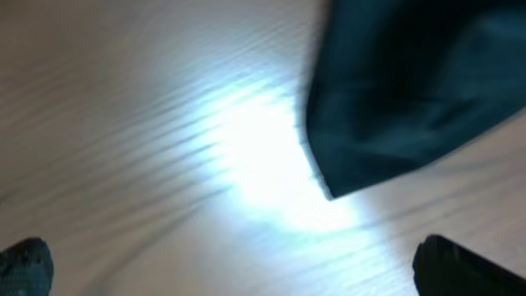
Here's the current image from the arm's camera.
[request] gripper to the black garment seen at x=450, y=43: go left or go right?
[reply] Right.
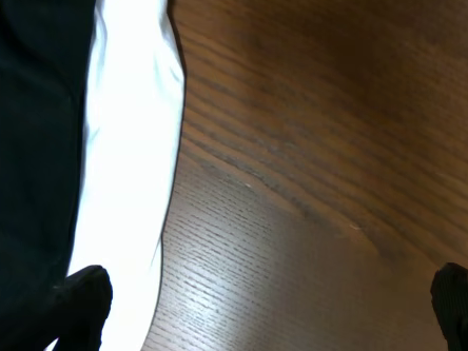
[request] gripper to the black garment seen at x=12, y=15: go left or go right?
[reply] Left.
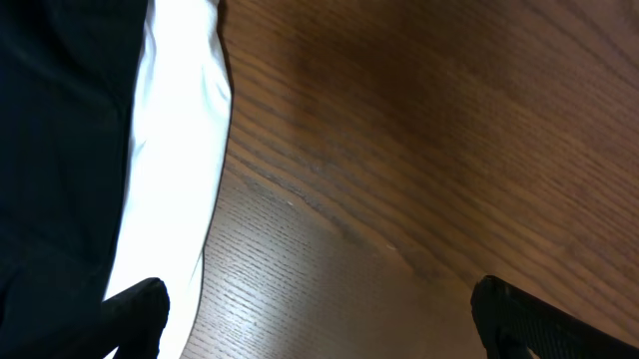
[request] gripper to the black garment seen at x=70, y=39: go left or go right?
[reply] Left.
